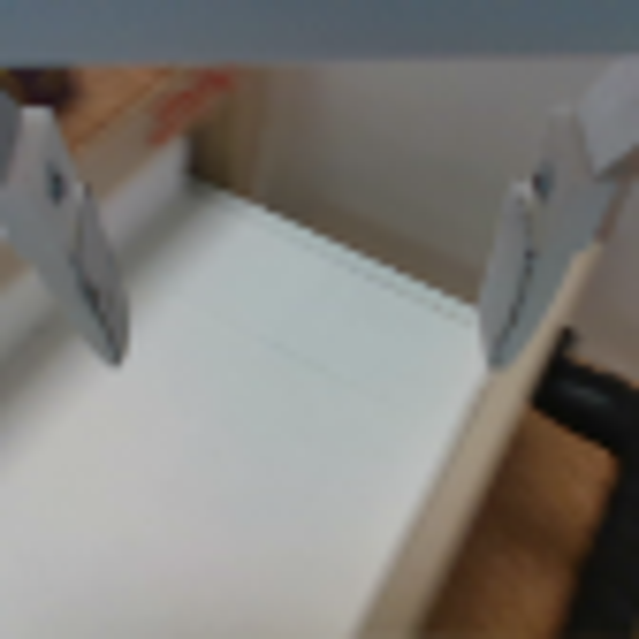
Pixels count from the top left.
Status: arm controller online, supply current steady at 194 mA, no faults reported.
quick check: the spot at pixel (589, 574) or the spot at pixel (148, 361) closer to cam?
=> The spot at pixel (589, 574)
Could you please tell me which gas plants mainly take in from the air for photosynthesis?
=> Carbon dioxide
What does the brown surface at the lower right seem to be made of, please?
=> It seems to be made of wood.
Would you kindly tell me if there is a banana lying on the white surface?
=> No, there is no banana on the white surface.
How far are the black handle near (597, 399) and the spot at pixel (467, 79) from each other?
=> ~20 cm
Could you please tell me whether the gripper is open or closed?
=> The gripper is open, with its two fingers spread well apart.
Which object, the black handle near (597, 399) or the spot at pixel (543, 612), has more distance to the camera?
=> The spot at pixel (543, 612)
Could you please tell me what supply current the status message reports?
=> The reported supply current is 194 mA.
